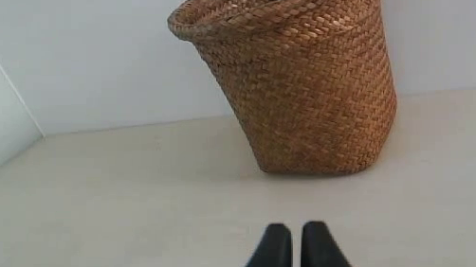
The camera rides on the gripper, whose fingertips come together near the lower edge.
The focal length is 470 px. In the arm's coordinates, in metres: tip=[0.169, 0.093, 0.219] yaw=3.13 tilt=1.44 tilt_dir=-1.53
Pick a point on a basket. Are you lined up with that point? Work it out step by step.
Basket: pixel (299, 66)
Where the gripper would land if it went straight down: below the picture
Offset right in the picture: about -0.023 m
Offset up in the picture: about 0.370 m
Picture right, in the arm's axes = (cos(yaw), sin(yaw)) = (cos(3.13), sin(3.13)) = (-1.000, 0.012)
Picture up, in the arm's axes = (-sin(yaw), cos(yaw)) = (-0.012, -1.000)
Move = offset right * picture right + offset up * picture up = -0.023 * (-1.000, 0.012) + 0.370 * (-0.012, -1.000) = (0.019, -0.370) m
New position = tip + move = (0.169, 0.093) + (0.019, -0.370) = (0.188, -0.277) m
Distance to move = sqrt(0.019^2 + (-0.370)^2) = 0.370 m
Lined up (within 0.02 m)? 0.370 >= 0.02, so no
